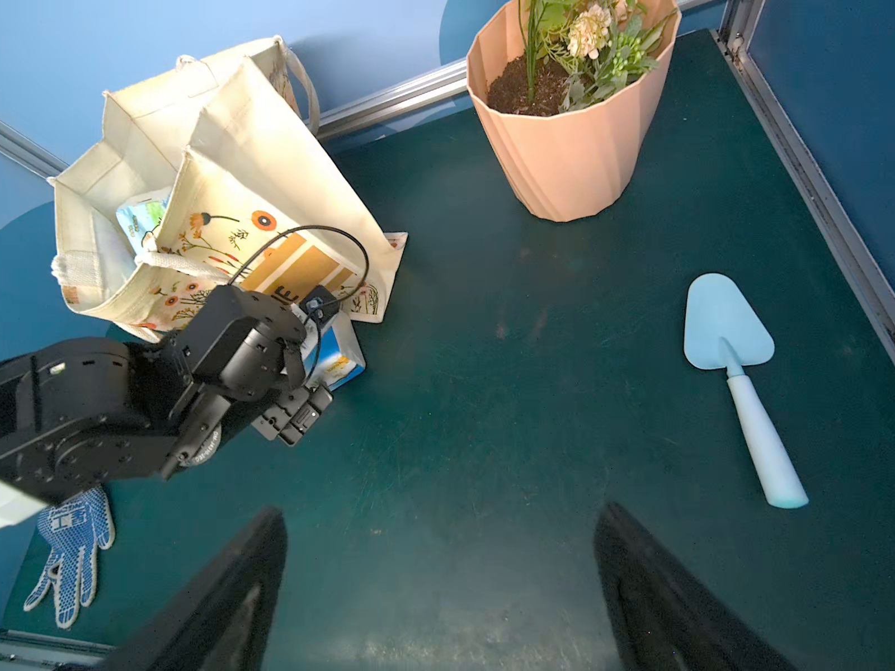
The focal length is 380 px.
**The pale blue trowel at <731, 342> — left of the gripper or not?**
No

**What advance is still needed to bring the fingertips level with the pale blue trowel at <731, 342>?**
262 mm

